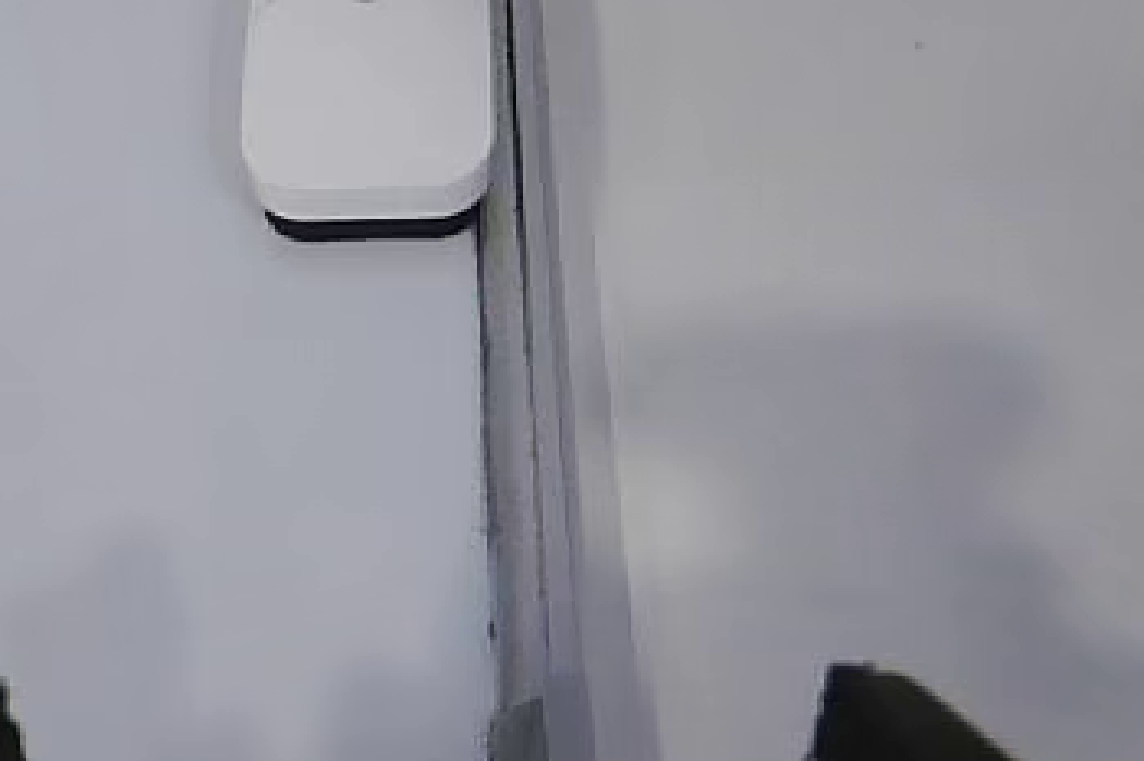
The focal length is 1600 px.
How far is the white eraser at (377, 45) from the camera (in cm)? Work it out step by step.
True size ≈ 6.0 cm
Edges: (246, 45), (491, 45)
Apparent size = 491 − 246 = 245 px
Distance from the camera = focal length × true size ÷ apparent size = 1600 × 6.0 ÷ 245 = 39.2 cm
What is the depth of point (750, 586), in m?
0.342
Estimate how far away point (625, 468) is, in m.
0.360
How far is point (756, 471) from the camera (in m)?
0.359
